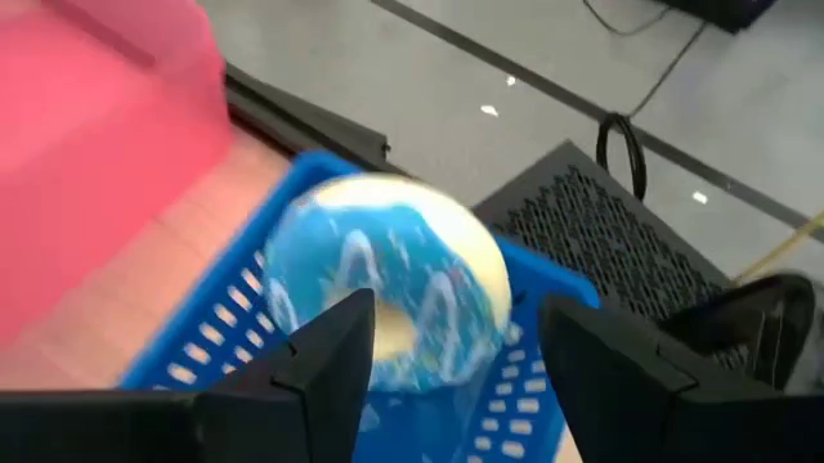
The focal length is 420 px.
The along-axis distance from the fingertips to the blue-iced donut @ [385, 299] works out to 13 millimeters.
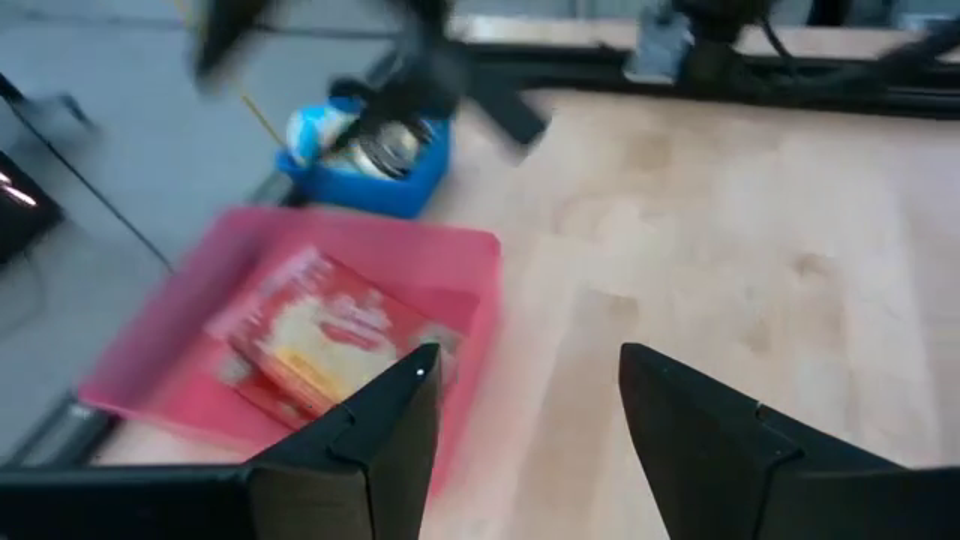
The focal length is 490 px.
The along-axis distance from the fingertips to the red food packet @ [324, 338] works out to 213 millimeters.
